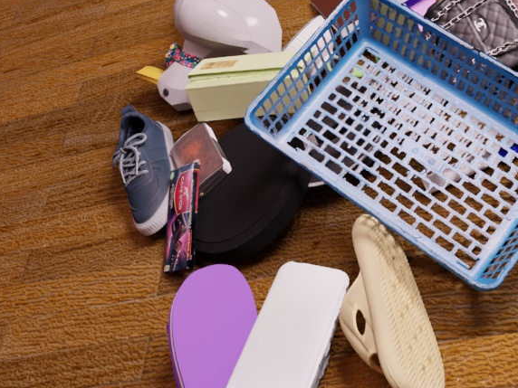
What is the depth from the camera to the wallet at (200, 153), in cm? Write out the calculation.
Opposite edges: (180, 136), (221, 180)
Physical size across the line of sight ≈ 8.8 cm
Size in pixels = √((221 - 180)² + (180 - 136)²) = 60 px
Focal length ≈ 830 px
Depth = focal length × physical size / size in pixels = 830 × 8.8 / 60 = 121.7 cm
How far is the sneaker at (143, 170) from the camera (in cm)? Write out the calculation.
Opposite edges: (147, 116), (137, 229)
Physical size across the line of sight ≈ 17.5 cm
Size in pixels = √((147 - 137)² + (229 - 116)²) = 113 px
Depth = focal length × physical size / size in pixels = 830 × 17.5 / 113 = 128.5 cm
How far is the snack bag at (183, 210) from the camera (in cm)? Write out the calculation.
Opposite edges: (186, 164), (177, 272)
Physical size across the line of sight ≈ 15.2 cm
Size in pixels = √((186 - 177)² + (272 - 164)²) = 108 px
Depth = focal length × physical size / size in pixels = 830 × 15.2 / 108 = 116.8 cm
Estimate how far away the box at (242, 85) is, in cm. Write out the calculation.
Opposite edges: (189, 73), (287, 63)
Physical size across the line of sight ≈ 14.6 cm
Size in pixels = √((287 - 189)² + (73 - 63)²) = 99 px
Depth = focal length × physical size / size in pixels = 830 × 14.6 / 99 = 122.4 cm
